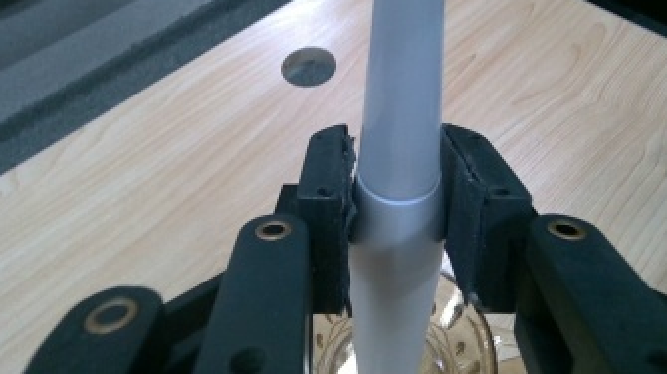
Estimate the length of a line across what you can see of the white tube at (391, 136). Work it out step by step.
Physical span ≈ 1.6 cm
Endpoints: (362, 135), (439, 138)
Apparent span = √((439 − 362)² + (138 − 135)²) = 77 px
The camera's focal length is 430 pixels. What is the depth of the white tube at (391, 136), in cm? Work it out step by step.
Distance from the camera = focal length × physical span ÷ apparent span = 430 × 1.6 ÷ 77 = 8.9 cm
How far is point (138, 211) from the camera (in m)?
0.31
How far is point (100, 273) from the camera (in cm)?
28.6
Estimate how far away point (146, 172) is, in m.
0.33
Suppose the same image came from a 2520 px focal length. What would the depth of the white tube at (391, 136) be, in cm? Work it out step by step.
Distance from the camera = focal length × physical span ÷ apparent span = 2520 × 1.6 ÷ 77 = 52.4 cm
